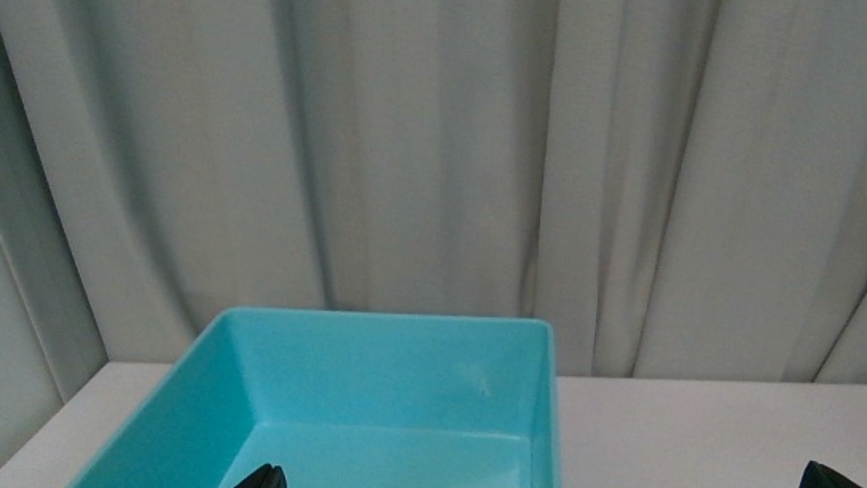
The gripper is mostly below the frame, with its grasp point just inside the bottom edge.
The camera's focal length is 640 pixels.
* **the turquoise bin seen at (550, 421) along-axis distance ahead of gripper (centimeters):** 19.8
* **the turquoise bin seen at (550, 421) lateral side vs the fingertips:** right
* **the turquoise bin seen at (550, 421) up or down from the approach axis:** down
